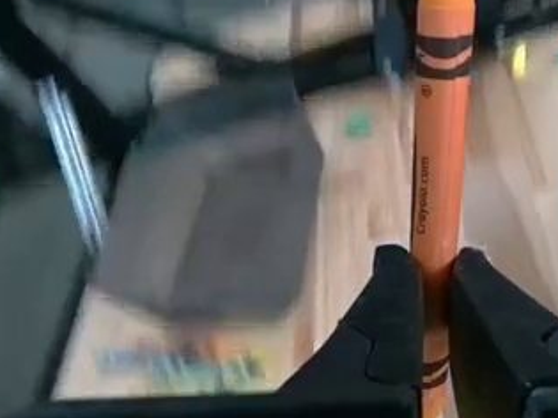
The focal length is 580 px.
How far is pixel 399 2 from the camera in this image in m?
0.508

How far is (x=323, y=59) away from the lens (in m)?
0.588

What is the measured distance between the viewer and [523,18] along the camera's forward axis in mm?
488

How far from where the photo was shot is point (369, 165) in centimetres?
49.7

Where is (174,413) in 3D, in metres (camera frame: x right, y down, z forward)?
(-0.006, 0.012, 0.037)

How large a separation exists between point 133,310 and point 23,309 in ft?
0.450

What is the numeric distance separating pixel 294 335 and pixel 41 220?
14.59 inches

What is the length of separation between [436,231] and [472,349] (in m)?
0.022

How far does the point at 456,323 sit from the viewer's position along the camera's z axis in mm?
85

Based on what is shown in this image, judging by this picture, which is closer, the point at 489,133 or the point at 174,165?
the point at 489,133

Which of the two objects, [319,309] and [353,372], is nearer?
[353,372]

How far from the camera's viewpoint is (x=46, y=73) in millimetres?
580

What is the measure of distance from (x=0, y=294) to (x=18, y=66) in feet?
0.744

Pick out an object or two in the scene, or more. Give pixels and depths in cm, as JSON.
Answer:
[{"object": "orange crayon", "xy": [433, 160], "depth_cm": 8.8}]

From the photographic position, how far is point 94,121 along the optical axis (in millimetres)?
624

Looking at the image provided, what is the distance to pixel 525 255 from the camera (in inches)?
14.86

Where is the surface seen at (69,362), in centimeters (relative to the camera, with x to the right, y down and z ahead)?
(-17.1, 12.8, 53.0)
